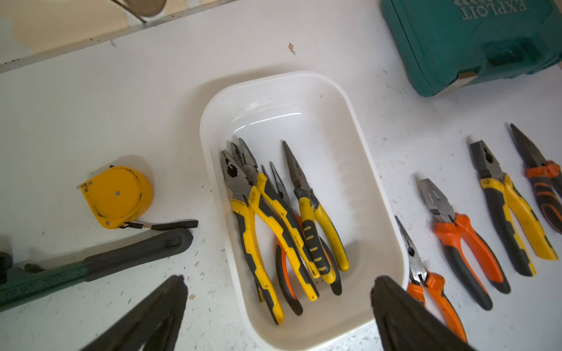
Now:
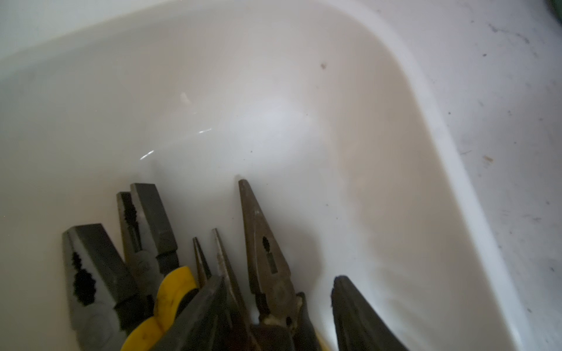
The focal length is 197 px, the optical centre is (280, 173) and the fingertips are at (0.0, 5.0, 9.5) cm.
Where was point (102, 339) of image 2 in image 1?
[241, 188]
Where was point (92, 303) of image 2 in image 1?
[236, 176]
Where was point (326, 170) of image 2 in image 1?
[319, 138]
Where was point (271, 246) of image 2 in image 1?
[299, 165]
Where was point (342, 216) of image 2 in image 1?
[326, 158]
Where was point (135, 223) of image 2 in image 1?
[240, 154]
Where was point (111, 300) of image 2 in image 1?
[244, 175]
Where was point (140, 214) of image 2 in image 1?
[244, 149]
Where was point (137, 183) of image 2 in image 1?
[240, 138]
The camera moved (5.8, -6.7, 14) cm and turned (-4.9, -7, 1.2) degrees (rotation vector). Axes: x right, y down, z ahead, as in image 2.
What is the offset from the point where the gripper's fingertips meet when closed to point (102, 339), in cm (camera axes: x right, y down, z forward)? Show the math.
Same point in image 1: (241, 188)
Lens distortion: small
Without the rotation = (241, 188) rotated by (4.9, 7, -1.2) degrees = (266, 172)
Disparity in y = 172 - 339 = -167 px
Pixels from centre = 172 - 173 = -1 px
Depth = (focal length * move down - pixels from centre * move ahead) / disparity = (197 * (-6.7) - (-1) * 14) / (-167) = (-1319.9 - (-14)) / (-167) = -1305.9 / (-167) = 7.8 cm
Right of the camera ≈ -7.2 cm
Down from the camera ≈ 6.2 cm
Offset = (right, down, depth) - fingertips = (-7.2, 6.2, 7.8) - (0.0, 5.0, 9.5) = (-7.2, 1.2, -1.7) cm
Would the fingertips close on that exact spot? no
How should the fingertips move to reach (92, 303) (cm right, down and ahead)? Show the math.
Same point in image 1: (236, 176)
Lens distortion: small
Without the rotation = (236, 176) rotated by (4.9, 7, -1.2) degrees = (261, 160)
Disparity in x = 261 - 92 = 169 px
Pixels from centre = 261 - 280 = -19 px
Depth = (focal length * move right - pixels from centre * move ahead) / disparity = (197 * 5.8 - (-19) * 14) / 169 = (1142.6 - (-266)) / 169 = 1408.6 / 169 = 8.3 cm
Right of the camera ≈ -8.0 cm
Down from the camera ≈ 5.2 cm
Offset = (right, down, depth) - fingertips = (-8.0, 5.2, 8.3) - (0.0, 5.0, 9.5) = (-8.0, 0.2, -1.2) cm
Would the fingertips close on that exact spot? no
